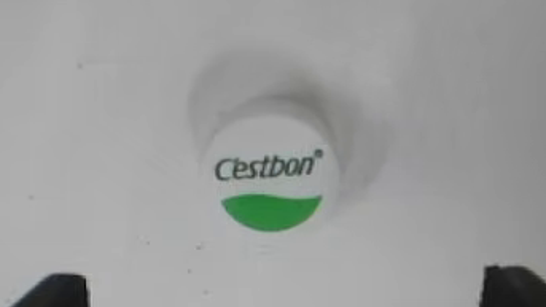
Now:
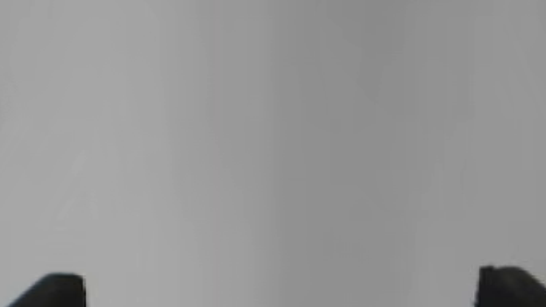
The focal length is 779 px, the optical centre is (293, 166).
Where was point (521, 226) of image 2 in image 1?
out of view
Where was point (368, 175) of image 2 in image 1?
out of view
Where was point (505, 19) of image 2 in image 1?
out of view
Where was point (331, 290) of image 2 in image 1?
out of view
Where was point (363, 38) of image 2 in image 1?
out of view
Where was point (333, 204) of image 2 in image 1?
out of view
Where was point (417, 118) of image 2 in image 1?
out of view
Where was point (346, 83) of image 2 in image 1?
out of view
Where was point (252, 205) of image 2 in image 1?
out of view
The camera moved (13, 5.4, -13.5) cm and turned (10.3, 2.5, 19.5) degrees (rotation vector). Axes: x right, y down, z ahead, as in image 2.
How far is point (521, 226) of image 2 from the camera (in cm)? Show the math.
In image 1: out of view, so can't triangulate
Estimated depth ≈ 31.8 cm
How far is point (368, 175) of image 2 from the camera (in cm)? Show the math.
In image 1: out of view, so can't triangulate
Estimated depth ≈ 31.4 cm
